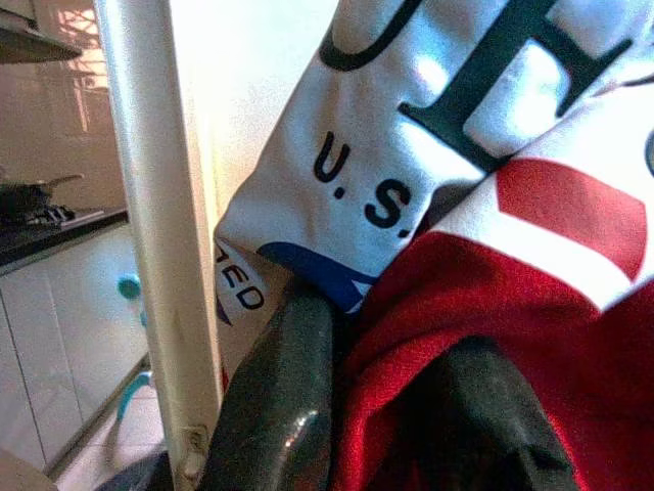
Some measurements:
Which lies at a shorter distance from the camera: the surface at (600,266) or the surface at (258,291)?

the surface at (600,266)

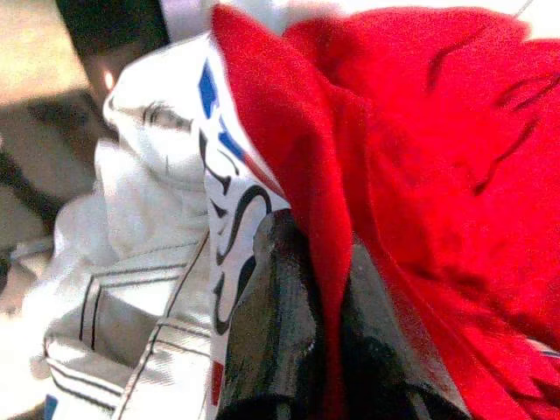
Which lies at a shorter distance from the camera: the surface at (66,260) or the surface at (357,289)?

the surface at (357,289)

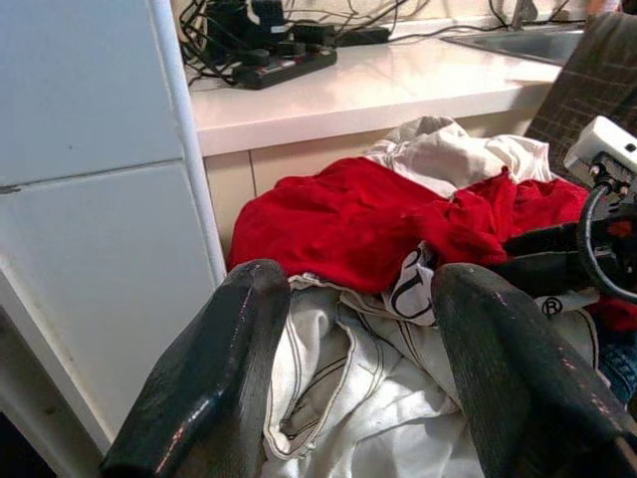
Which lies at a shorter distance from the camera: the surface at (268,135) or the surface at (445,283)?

the surface at (445,283)

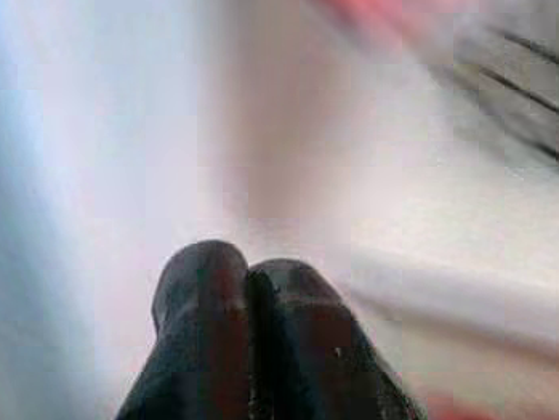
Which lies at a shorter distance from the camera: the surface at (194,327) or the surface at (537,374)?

the surface at (194,327)

